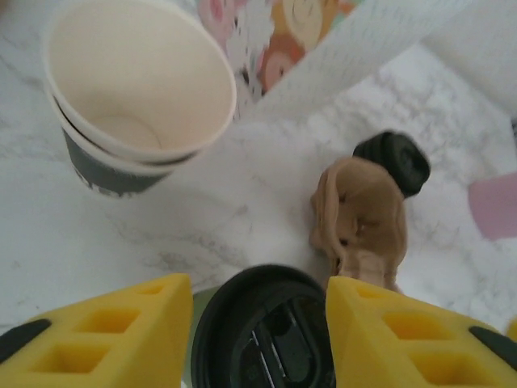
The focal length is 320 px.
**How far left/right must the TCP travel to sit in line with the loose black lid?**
Close to 15.0cm to the right.

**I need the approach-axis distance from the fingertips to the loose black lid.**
Roughly 26.4cm ahead of the tips.

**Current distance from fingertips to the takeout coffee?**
6.2cm, roughly.

